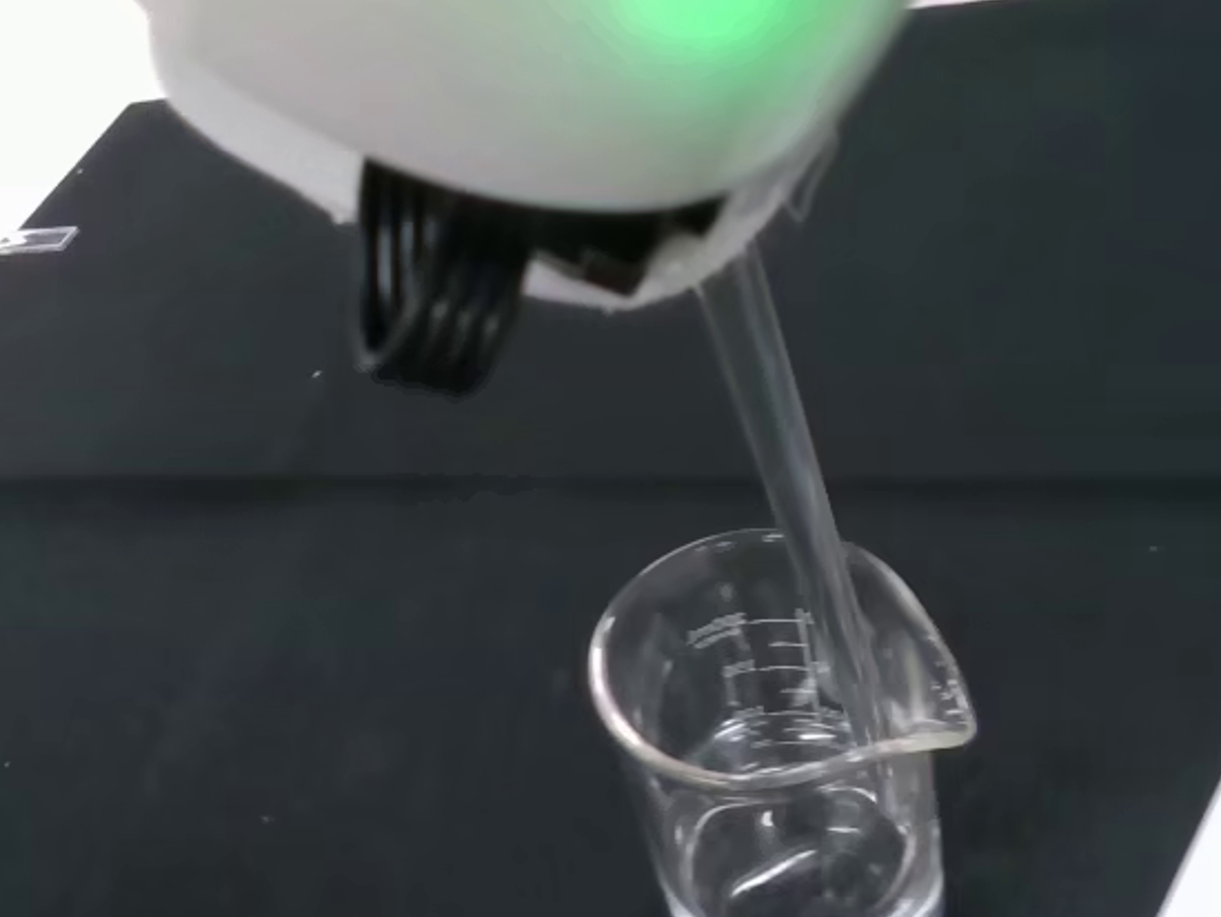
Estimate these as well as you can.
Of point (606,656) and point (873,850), point (606,656) is higher.
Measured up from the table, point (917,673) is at 0.085 meters.
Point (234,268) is 0.000 meters above the table.
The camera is 0.309 meters above the table.
